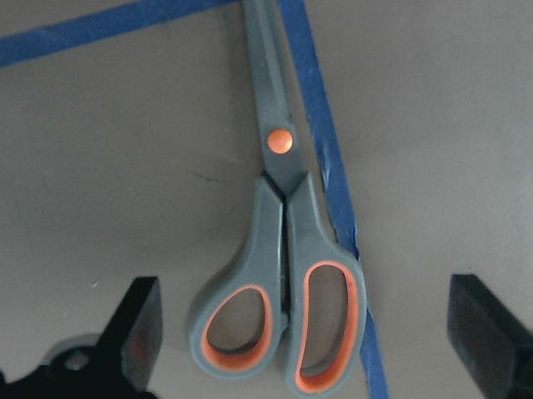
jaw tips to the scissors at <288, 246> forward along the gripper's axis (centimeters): 5.6
